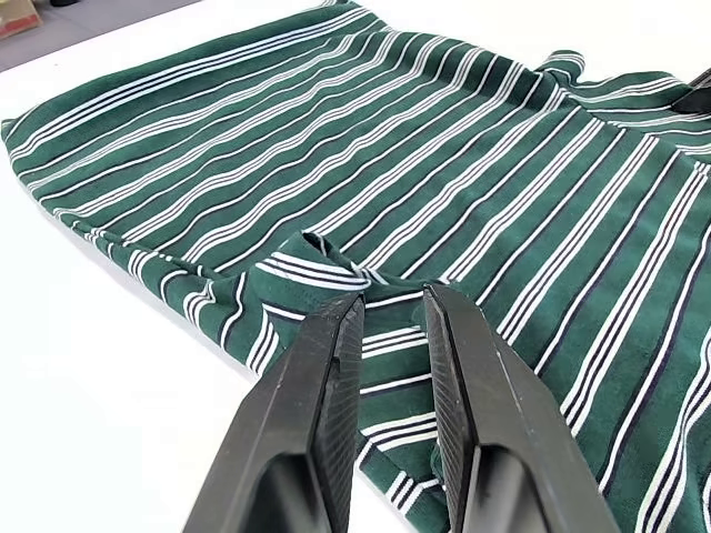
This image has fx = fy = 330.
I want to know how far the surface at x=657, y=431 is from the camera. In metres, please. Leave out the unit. 0.129
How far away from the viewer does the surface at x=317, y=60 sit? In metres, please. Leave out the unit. 0.312
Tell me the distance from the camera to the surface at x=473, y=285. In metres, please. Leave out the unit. 0.171
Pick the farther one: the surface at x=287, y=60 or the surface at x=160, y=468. surface at x=287, y=60
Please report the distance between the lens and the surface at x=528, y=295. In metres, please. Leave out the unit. 0.166
